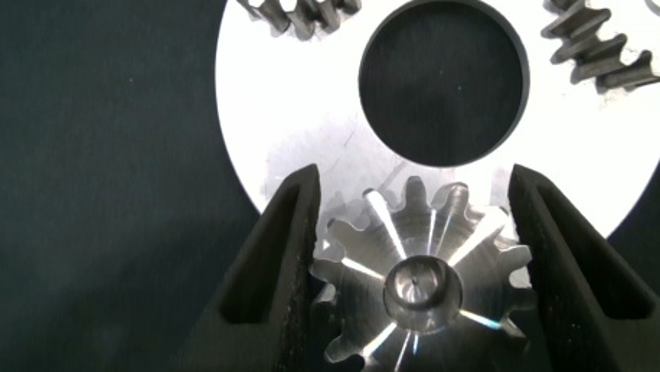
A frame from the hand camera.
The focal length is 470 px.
> Which would the camera see as farther away: the white disc near (595, 157) or the shiny silver gear near (418, 294)?
white disc
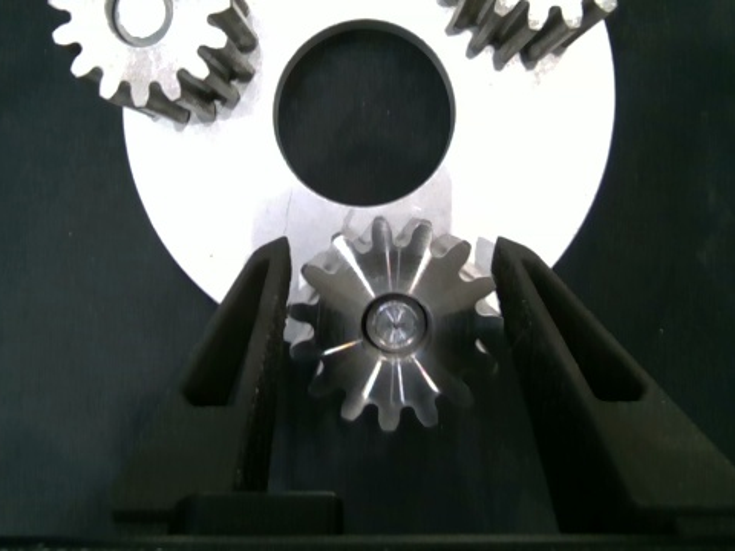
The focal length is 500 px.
> Which would the camera see as farther away: the white disc near (201, 169) or the larger gear near (394, 340)?
white disc
